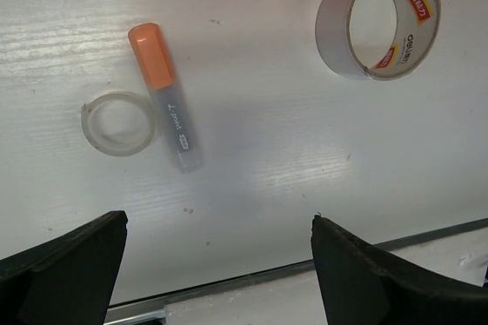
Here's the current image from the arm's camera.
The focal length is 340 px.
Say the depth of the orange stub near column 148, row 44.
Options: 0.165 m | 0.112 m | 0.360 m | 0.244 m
0.244 m
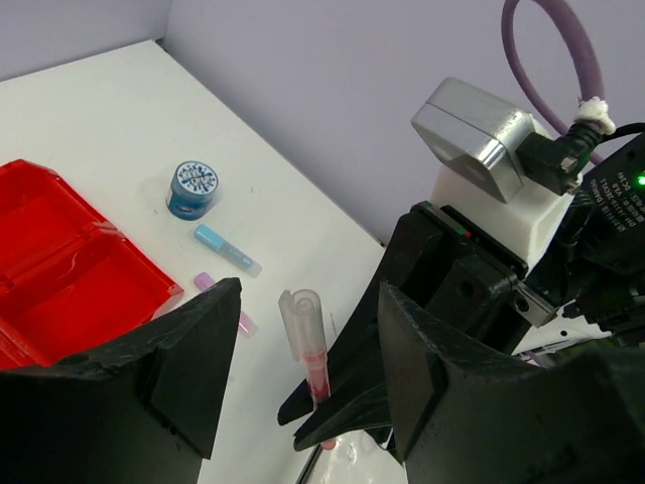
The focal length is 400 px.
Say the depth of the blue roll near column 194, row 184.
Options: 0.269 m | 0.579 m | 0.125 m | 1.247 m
0.579 m
